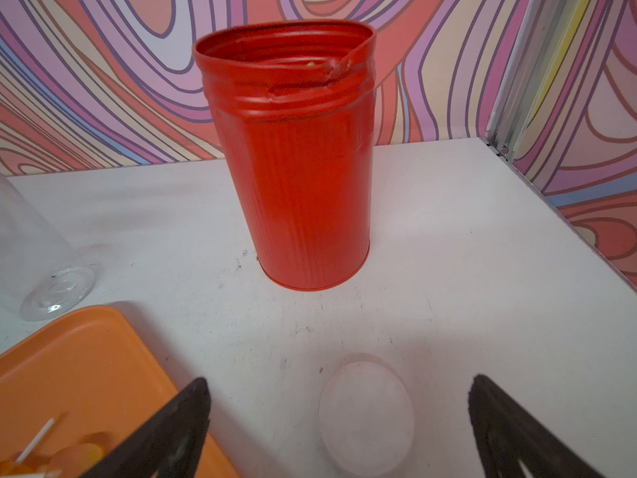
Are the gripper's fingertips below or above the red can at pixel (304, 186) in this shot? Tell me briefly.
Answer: In the shot, the gripper's fingertips are below the red can at pixel (304, 186).
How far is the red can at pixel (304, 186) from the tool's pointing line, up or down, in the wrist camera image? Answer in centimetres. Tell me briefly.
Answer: Offset is 4.3 cm up.
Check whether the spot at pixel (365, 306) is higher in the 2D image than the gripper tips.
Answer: Yes.
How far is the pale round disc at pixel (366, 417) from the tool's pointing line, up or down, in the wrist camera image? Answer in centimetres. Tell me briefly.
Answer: Offset is 6.1 cm down.
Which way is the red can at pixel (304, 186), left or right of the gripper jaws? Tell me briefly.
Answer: Looks like left.
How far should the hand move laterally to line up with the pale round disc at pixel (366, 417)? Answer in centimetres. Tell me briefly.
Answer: Something like 1.2 cm right.
